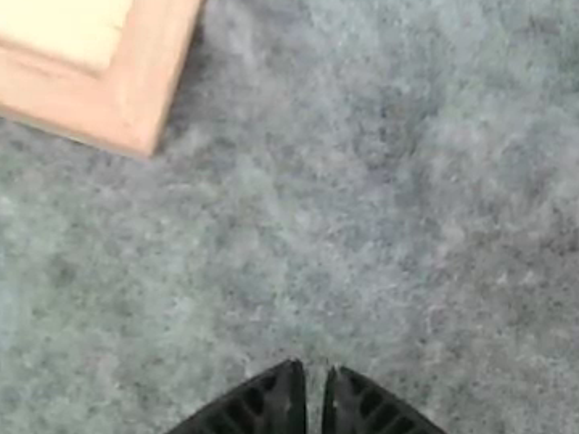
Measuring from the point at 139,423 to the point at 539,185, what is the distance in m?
0.091

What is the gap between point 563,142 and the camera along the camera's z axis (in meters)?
0.149

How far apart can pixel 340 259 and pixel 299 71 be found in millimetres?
37

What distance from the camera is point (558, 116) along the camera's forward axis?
0.489 ft

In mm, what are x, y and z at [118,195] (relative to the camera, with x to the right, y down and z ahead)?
(-30, -4, 133)

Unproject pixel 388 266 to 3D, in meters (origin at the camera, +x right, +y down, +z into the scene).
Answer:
(0.019, 0.009, 0.140)

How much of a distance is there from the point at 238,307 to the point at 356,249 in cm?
2.5

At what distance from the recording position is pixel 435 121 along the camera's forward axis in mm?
144

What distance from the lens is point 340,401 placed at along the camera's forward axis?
0.377 feet

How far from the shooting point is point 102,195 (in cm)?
13.2

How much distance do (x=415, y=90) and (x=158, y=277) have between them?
6.1 centimetres

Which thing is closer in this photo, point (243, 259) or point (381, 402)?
point (381, 402)

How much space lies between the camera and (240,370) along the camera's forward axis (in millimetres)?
134

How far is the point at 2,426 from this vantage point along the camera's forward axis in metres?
0.126

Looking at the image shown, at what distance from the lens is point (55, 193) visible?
0.131 meters

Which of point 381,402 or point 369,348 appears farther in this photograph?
point 369,348

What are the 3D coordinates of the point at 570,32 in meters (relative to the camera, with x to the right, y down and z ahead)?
(0.058, -0.038, 0.151)

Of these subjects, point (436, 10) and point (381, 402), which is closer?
point (381, 402)

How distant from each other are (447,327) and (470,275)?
0.011m

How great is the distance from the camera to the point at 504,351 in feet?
0.470

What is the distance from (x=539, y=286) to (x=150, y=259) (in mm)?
77
